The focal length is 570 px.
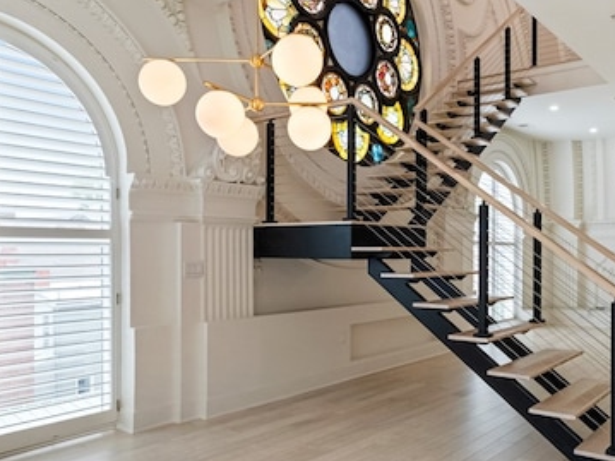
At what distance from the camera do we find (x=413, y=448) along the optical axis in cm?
355

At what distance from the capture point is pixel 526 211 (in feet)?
29.5

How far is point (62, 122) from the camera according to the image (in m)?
3.99

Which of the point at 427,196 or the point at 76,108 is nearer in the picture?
the point at 76,108

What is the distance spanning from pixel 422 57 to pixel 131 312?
195 inches

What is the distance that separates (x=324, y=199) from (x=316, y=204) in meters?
0.11

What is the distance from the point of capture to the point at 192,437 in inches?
155

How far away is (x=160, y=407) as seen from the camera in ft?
13.9

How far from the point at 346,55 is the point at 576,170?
5.33 metres

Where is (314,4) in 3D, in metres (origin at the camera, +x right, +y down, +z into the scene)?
(0.10, -2.26, 5.80)

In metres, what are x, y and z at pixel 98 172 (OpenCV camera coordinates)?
(-1.40, -0.39, 4.14)

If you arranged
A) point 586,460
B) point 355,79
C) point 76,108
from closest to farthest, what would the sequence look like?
point 586,460
point 76,108
point 355,79

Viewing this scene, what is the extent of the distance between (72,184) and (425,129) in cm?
311

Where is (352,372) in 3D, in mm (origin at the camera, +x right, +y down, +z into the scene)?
(460, 1431, 5626)

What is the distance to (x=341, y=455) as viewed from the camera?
3492 millimetres

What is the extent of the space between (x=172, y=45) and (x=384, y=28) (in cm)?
311

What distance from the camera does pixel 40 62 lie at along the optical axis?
154 inches

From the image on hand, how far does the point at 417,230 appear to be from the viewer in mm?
4959

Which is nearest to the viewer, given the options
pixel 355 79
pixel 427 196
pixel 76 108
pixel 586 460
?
pixel 586 460

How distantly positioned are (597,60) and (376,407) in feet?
13.0

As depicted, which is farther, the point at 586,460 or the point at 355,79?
the point at 355,79

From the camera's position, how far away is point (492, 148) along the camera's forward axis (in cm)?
835

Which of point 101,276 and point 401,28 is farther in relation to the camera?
point 401,28
